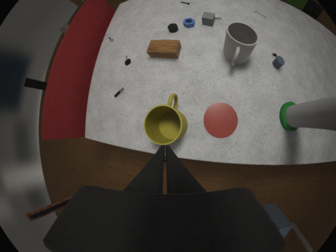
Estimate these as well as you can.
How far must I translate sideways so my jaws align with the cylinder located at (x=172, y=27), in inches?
1 inch to the right.

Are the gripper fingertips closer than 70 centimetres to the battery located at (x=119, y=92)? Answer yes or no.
Yes.

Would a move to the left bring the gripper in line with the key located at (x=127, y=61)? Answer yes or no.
Yes.

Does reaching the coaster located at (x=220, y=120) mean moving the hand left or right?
Right.

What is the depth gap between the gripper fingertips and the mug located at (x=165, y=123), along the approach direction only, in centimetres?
20 centimetres.

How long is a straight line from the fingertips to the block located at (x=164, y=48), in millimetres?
307 millimetres.

